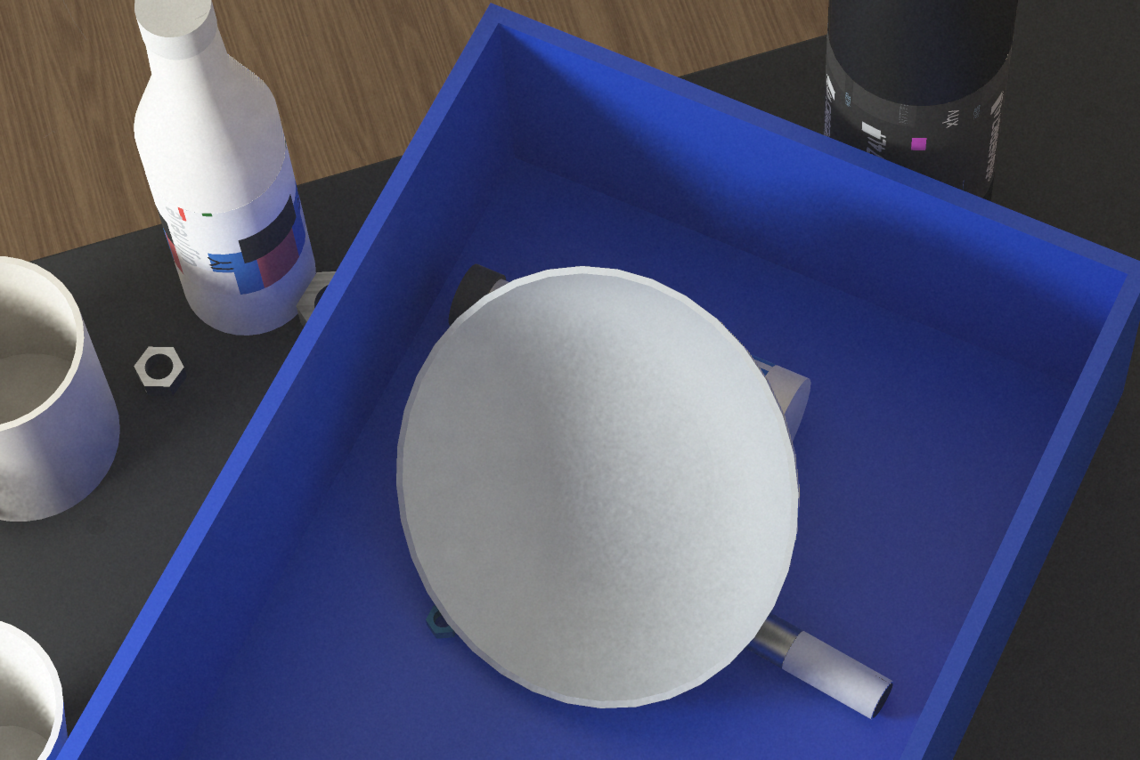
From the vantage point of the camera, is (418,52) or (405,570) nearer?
(405,570)

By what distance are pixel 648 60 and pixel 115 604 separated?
3.767 feet

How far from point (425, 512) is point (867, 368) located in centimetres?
20.6

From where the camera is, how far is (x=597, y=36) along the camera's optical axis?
2.567 metres

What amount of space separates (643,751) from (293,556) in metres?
0.175

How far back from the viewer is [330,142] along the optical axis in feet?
8.329

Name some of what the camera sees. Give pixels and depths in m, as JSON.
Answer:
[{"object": "bowl", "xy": [598, 487], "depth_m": 1.468}, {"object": "battery", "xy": [821, 666], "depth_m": 1.439}]

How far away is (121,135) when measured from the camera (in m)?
2.549

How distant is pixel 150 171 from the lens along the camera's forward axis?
1.425 m

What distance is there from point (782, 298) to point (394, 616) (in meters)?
0.224

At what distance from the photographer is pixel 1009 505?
1485 mm

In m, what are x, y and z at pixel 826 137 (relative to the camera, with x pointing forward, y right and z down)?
(1.433, 0.106, -0.100)

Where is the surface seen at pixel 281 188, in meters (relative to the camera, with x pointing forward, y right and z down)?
(1.454, -0.121, -0.081)

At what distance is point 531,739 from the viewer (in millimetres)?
1450

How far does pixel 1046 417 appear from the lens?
1.502 metres

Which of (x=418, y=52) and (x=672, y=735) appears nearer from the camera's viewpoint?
(x=672, y=735)

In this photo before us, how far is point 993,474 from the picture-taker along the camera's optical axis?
4.894ft
